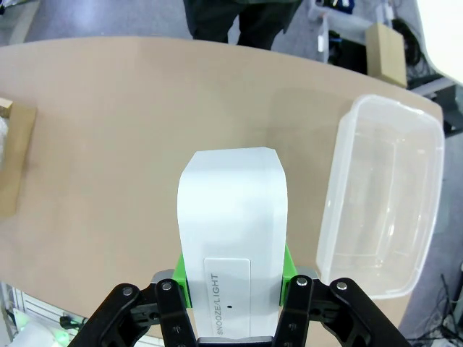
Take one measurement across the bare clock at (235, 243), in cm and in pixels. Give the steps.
Actual size: about 4.3 cm
Edge pixels: (181, 243), (285, 243)
Size in the image = 285 - 181 = 104 px
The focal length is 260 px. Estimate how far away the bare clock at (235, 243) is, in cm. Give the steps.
Depth = focal length * actual size / size in the image = 260 * 4.3 / 104 = 10.8 cm
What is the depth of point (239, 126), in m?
0.456
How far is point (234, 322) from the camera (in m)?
0.122
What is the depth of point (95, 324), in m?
0.082
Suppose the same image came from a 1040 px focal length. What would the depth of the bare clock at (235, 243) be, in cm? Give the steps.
Depth = focal length * actual size / size in the image = 1040 * 4.3 / 104 = 43.0 cm
